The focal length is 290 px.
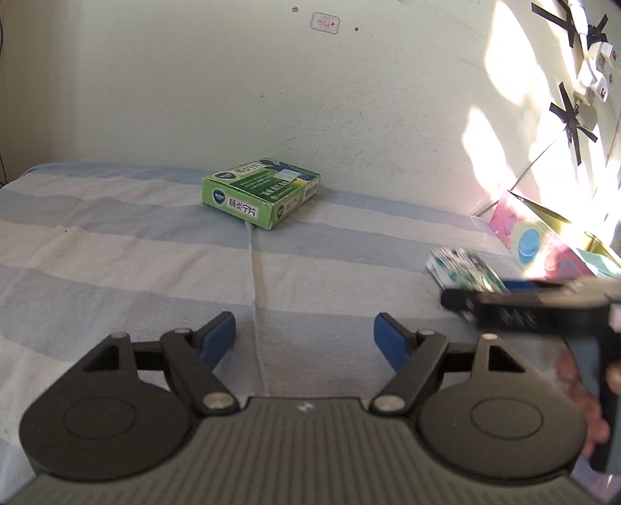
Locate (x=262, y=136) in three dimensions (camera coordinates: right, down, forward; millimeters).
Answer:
(-51, -144, 345)

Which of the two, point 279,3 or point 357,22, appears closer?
point 279,3

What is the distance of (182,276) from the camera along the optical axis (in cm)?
18.5

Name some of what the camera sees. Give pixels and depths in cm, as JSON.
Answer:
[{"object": "rigid green carton", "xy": [262, 192], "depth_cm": 25.4}]

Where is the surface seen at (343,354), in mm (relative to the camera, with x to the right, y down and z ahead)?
(23, 60, 160)

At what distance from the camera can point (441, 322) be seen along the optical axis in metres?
0.196

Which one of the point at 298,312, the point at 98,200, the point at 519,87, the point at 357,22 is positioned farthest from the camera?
the point at 519,87

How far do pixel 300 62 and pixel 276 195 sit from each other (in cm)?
18.0

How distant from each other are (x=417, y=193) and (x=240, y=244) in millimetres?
301

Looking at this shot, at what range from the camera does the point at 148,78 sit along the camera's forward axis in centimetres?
27.7

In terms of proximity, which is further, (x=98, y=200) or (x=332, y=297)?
(x=98, y=200)

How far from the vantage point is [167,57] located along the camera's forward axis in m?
0.266

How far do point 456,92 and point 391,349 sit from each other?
379mm

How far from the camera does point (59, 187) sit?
249mm

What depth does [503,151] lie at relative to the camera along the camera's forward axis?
0.379 metres

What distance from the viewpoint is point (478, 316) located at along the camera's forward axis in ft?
0.483

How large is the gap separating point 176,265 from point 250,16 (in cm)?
29.0

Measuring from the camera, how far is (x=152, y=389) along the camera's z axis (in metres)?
0.059
